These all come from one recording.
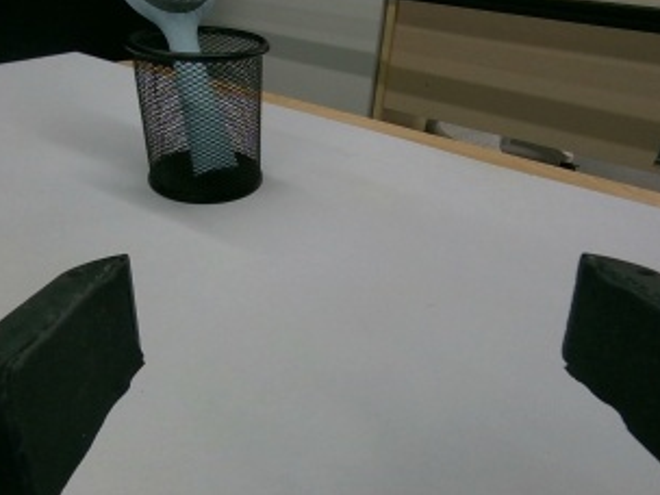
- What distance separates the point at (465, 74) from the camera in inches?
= 55
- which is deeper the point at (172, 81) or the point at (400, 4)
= point at (400, 4)
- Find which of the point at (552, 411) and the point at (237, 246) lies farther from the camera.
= point at (237, 246)
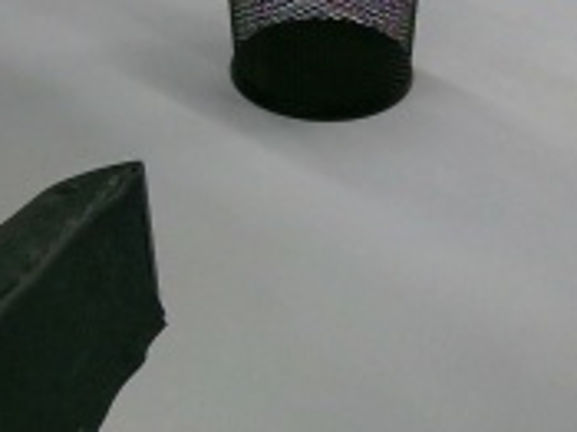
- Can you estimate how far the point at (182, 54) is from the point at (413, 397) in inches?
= 8
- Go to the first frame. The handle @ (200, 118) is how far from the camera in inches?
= 11
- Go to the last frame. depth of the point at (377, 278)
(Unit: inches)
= 9
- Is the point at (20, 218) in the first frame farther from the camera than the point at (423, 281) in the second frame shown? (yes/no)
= yes
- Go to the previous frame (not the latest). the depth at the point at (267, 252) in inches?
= 11
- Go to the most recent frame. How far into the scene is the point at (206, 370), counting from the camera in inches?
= 8
